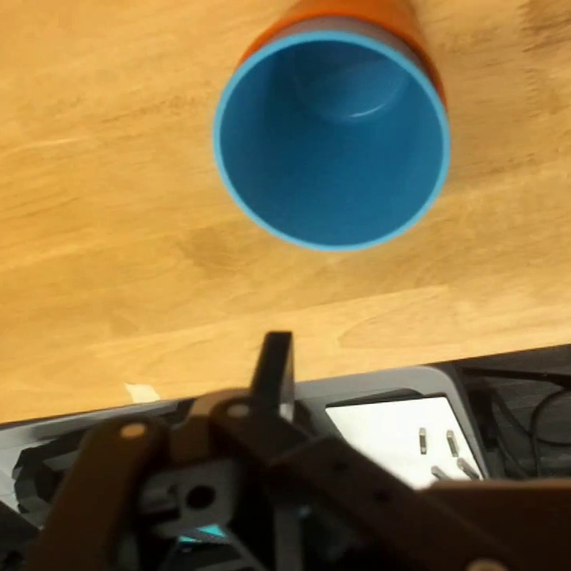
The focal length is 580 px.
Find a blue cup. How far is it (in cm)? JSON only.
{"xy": [333, 141], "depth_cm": 28.0}
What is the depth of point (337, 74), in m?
0.277
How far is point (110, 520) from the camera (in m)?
0.084
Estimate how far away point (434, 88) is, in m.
0.195
